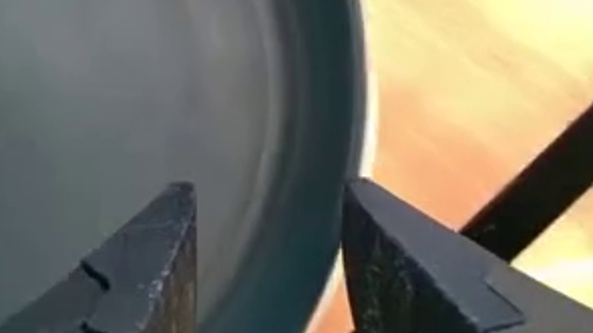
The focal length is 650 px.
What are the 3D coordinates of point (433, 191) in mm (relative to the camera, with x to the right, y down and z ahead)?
(62, 11, 316)

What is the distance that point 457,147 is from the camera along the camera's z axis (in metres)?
0.316

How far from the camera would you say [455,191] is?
314mm

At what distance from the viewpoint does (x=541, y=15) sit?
310 millimetres

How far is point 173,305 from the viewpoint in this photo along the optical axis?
7.4 cm

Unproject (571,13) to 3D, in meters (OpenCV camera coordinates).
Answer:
(0.123, -0.070, 0.307)

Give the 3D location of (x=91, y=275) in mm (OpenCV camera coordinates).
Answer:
(-22, 12, 70)

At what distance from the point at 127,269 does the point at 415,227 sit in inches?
1.51

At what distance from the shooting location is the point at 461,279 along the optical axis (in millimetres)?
75

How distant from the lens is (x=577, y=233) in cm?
30.2

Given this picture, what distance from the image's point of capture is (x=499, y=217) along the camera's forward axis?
0.455 feet

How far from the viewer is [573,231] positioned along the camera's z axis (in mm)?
303

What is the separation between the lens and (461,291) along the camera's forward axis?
0.238 feet

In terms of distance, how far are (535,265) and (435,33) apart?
0.114 metres
